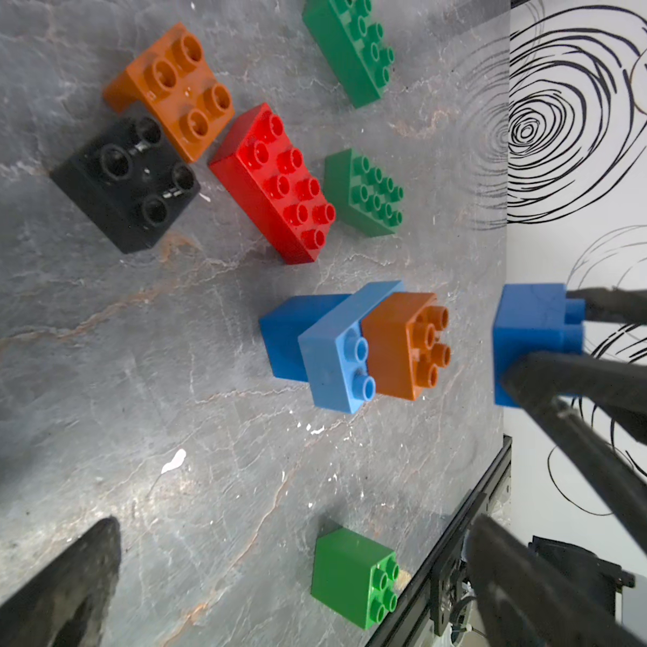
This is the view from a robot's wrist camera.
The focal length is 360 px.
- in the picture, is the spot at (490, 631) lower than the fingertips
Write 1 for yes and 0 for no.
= 1
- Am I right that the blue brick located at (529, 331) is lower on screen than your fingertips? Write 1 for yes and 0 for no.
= 0
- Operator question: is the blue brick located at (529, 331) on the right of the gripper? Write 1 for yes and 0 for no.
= 1
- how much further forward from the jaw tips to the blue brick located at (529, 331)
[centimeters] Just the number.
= 3.9
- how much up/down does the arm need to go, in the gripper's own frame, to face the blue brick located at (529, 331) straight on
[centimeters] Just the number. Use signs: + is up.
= +3.5
